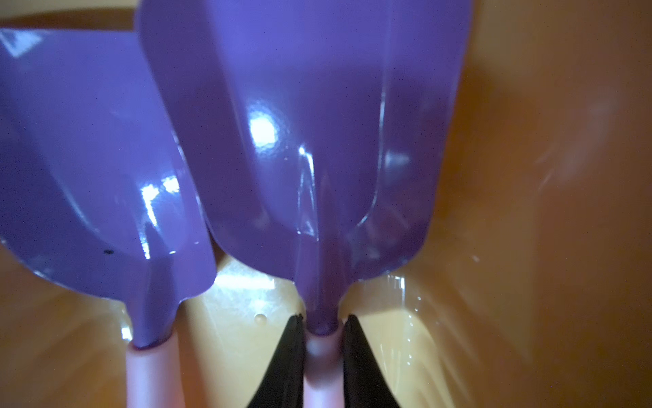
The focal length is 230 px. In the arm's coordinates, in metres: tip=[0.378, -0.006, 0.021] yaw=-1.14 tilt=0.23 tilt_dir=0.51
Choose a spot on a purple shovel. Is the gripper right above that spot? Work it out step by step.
Purple shovel: pixel (103, 225)
Where the gripper would land: (323, 330)
Offset right in the image ≈ -0.084 m
Offset up in the image ≈ 0.042 m
Image right, in the arm's axes = (cos(yaw), sin(yaw)) = (cos(-1.14), sin(-1.14)) = (0.418, -0.909)
Image up, in the arm's axes = (-sin(yaw), cos(yaw)) = (0.909, 0.418)
Move = offset right × image right + offset up × image up = -0.084 × (0.418, -0.909) + 0.042 × (0.909, 0.418) = (0.003, 0.094) m
Target = tip + move = (0.378, -0.006) + (0.003, 0.094) = (0.381, 0.088) m
Length of the move = √(0.003² + 0.094²) = 0.094 m
Lined up (within 0.02 m)? 0.094 ≥ 0.02, so no
